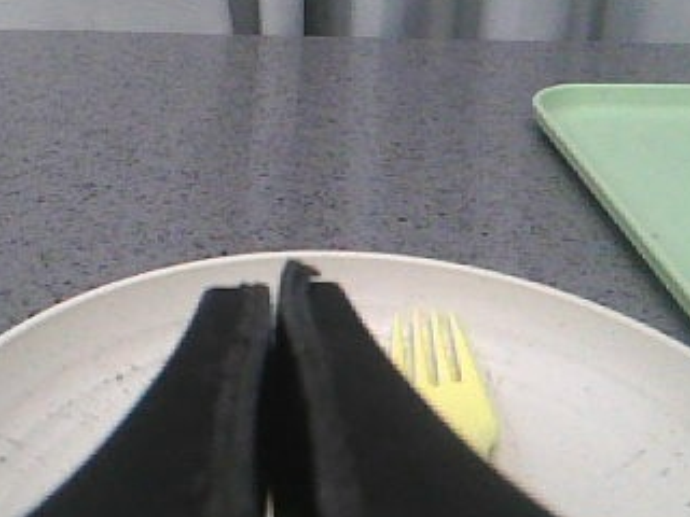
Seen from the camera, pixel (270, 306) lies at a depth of 0.120 meters.
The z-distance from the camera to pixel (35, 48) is 0.592 meters.
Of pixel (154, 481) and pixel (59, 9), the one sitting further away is pixel (59, 9).
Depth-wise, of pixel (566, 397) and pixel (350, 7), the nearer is pixel (566, 397).
